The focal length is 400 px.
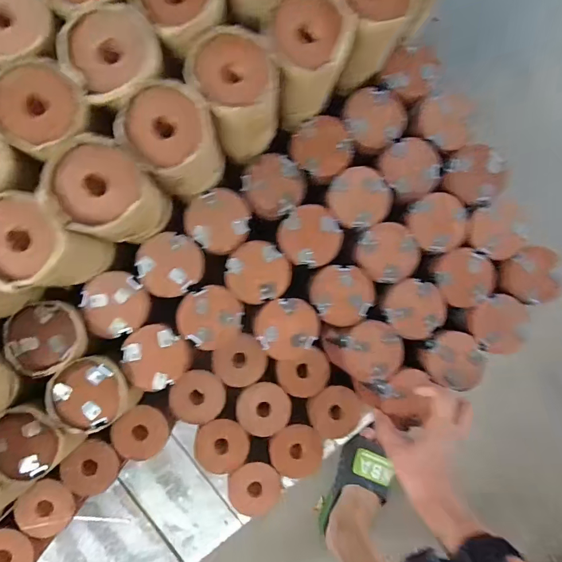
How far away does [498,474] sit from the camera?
93.4cm

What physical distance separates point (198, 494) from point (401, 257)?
50.7 centimetres

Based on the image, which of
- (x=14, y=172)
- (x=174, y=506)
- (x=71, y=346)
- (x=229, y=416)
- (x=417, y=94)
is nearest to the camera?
(x=14, y=172)

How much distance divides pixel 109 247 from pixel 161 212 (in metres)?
0.07

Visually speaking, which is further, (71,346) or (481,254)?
(481,254)

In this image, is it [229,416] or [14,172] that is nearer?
[14,172]

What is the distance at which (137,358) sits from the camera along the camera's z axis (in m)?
0.48

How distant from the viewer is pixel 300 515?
3.254ft

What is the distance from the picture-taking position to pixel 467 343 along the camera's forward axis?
524 mm

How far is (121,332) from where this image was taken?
48.0 centimetres

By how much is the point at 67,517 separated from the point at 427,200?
658 mm

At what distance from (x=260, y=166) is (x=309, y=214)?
0.09 metres

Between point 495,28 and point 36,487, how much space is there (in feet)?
5.05

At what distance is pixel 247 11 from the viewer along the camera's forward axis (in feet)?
1.28

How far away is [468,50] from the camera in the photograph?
127.6 centimetres

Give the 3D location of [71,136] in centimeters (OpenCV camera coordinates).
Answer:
(-19.3, -13.4, 37.2)

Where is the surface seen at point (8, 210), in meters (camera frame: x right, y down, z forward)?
(-0.247, -0.064, 0.365)

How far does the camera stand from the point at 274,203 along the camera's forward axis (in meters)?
0.50

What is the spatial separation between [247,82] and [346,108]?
0.566 feet

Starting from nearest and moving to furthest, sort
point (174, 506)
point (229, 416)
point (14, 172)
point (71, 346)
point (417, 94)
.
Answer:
1. point (14, 172)
2. point (71, 346)
3. point (417, 94)
4. point (229, 416)
5. point (174, 506)

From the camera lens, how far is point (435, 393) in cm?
48.7

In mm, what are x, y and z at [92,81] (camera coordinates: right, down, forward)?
(-176, -185, 374)

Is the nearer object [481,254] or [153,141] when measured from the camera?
[153,141]
